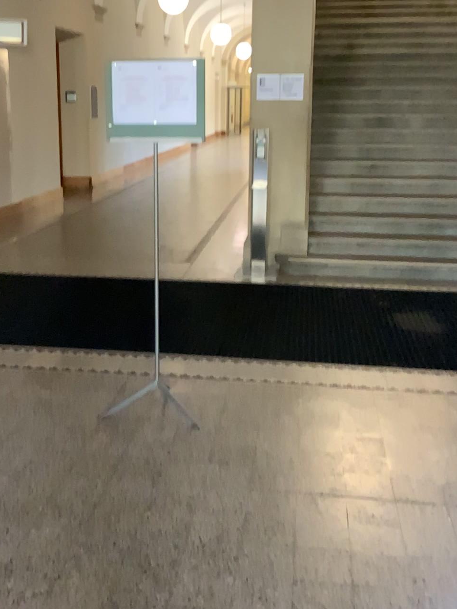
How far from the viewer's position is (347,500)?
320cm

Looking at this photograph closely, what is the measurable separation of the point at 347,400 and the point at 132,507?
1.53 meters

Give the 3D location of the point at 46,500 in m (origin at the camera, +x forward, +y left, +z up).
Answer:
(3.13, 0.73, -0.79)

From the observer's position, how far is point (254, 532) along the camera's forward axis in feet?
9.71

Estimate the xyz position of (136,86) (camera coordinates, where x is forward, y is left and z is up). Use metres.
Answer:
(3.68, 0.45, 1.07)

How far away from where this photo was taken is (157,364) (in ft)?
15.2

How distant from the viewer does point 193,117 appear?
12.1 feet

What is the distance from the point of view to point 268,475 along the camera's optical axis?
3.39m

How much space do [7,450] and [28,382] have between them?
0.85 metres

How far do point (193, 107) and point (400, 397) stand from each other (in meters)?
1.91

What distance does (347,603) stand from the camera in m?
2.59

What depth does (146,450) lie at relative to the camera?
360cm

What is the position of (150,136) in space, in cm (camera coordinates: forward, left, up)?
(374, 39, 84)

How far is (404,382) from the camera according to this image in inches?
175

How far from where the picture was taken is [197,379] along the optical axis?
14.8ft
